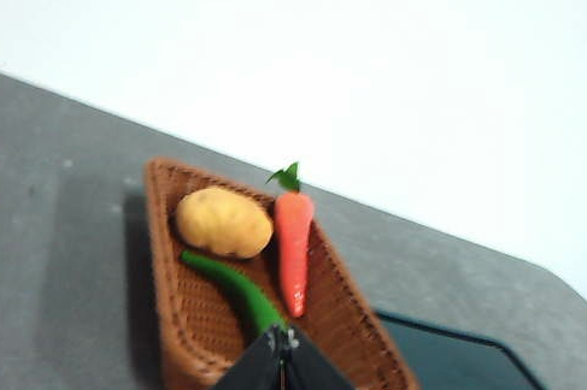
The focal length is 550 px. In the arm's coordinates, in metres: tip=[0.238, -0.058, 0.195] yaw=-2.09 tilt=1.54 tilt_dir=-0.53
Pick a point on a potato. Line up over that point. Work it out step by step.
Potato: pixel (223, 219)
Where the gripper would land: below the picture
Offset right in the picture ≈ -0.002 m
Offset up in the picture ≈ 0.350 m
Picture right, in the arm's axes = (cos(yaw), sin(yaw)) = (cos(-2.09), sin(-2.09)) = (-0.496, -0.868)
Picture up, in the arm's axes = (-sin(yaw), cos(yaw)) = (0.868, -0.496)
Move = offset right * picture right + offset up * picture up = -0.002 * (-0.496, -0.868) + 0.350 * (0.868, -0.496) = (0.305, -0.172) m
New position = tip + move = (0.238, -0.058) + (0.305, -0.172) = (0.543, -0.230) m
Length of the move = sqrt(0.305^2 + (-0.172)^2) = 0.350 m
Lined up before the move (within 0.02 m)? 0.350 >= 0.02, so no
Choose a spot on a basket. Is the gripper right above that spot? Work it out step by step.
Basket: pixel (201, 317)
Where the gripper would land: below the picture
Offset right in the picture ≈ 0.010 m
Offset up in the picture ≈ 0.264 m
Picture right, in the arm's axes = (cos(yaw), sin(yaw)) = (cos(-2.09), sin(-2.09)) = (-0.496, -0.868)
Picture up, in the arm's axes = (-sin(yaw), cos(yaw)) = (0.868, -0.496)
Move = offset right * picture right + offset up * picture up = 0.010 * (-0.496, -0.868) + 0.264 * (0.868, -0.496) = (0.224, -0.140) m
New position = tip + move = (0.238, -0.058) + (0.224, -0.140) = (0.462, -0.198) m
Length of the move = sqrt(0.224^2 + (-0.140)^2) = 0.264 m
Lined up (within 0.02 m)? 0.264 >= 0.02, so no
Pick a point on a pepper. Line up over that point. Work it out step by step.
Pepper: pixel (232, 287)
Where the gripper would land: below the picture
Offset right in the picture ≈ 0.025 m
Offset up in the picture ≈ 0.295 m
Picture right, in the arm's axes = (cos(yaw), sin(yaw)) = (cos(-2.09), sin(-2.09)) = (-0.496, -0.868)
Picture up, in the arm's axes = (-sin(yaw), cos(yaw)) = (0.868, -0.496)
Move = offset right * picture right + offset up * picture up = 0.025 * (-0.496, -0.868) + 0.295 * (0.868, -0.496) = (0.244, -0.168) m
New position = tip + move = (0.238, -0.058) + (0.244, -0.168) = (0.482, -0.226) m
Length of the move = sqrt(0.244^2 + (-0.168)^2) = 0.296 m
Lined up before the move (within 0.02 m)? 0.296 >= 0.02, so no
